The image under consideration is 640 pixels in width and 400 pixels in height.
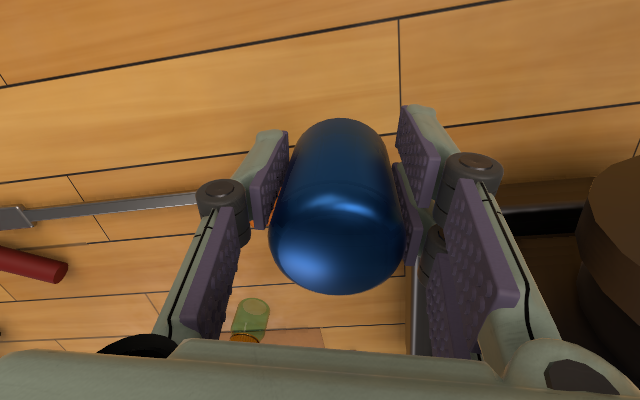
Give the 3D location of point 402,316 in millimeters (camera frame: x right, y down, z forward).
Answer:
(120, 170, 467)

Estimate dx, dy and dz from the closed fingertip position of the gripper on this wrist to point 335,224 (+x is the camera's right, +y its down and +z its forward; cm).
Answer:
(-0.3, 2.0, -3.1)

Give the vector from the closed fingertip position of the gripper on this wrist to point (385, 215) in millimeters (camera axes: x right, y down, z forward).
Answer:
(12, 17, -32)

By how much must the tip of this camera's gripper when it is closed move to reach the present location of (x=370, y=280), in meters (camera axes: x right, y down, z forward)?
(0.009, 0.040, -0.018)

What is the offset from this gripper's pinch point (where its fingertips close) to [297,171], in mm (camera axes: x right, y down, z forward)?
(-16, 2, -14)

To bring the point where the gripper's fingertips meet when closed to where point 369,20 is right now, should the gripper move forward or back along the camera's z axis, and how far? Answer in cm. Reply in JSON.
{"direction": "forward", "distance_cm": 13.6}

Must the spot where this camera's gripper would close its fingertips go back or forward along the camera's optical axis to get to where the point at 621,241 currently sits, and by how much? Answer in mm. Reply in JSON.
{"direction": "forward", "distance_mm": 45}

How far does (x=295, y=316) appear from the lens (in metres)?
0.482

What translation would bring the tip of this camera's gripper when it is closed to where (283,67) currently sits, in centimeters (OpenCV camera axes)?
(-4.1, -10.8, 16.0)

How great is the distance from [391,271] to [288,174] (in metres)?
0.052

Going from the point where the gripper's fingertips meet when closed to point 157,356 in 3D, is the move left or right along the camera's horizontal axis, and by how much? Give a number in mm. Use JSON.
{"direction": "left", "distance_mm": 35}

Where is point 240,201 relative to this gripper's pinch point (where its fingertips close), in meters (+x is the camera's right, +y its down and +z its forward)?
(-0.032, 0.012, -0.033)

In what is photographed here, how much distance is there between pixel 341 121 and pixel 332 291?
0.073 m

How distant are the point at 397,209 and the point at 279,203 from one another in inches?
1.54

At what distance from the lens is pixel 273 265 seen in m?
0.427

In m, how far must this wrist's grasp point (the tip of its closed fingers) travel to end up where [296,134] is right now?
0.204

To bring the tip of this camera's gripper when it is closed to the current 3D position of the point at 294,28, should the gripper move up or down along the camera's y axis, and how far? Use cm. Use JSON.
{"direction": "up", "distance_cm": 13.4}

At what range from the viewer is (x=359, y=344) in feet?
1.674

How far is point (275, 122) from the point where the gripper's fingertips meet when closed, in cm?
20.6

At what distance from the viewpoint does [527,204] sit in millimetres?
300
